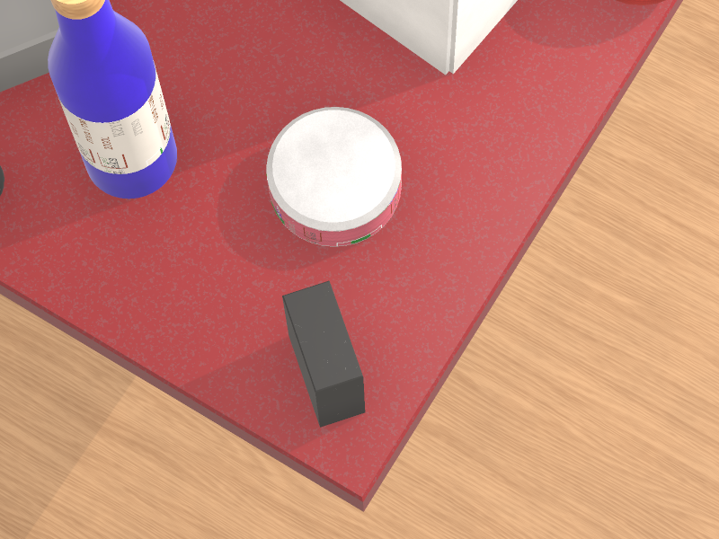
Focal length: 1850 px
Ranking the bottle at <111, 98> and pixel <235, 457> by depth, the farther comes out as pixel <235, 457>.
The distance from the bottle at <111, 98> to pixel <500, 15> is 29.6cm.
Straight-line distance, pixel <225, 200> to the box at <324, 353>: 16.3cm.
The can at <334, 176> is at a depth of 115.5cm.
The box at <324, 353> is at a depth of 107.2cm.
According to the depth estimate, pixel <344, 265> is 117.2cm from the camera.
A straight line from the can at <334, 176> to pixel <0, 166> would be 21.4cm long.
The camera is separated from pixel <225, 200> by 118.9cm.
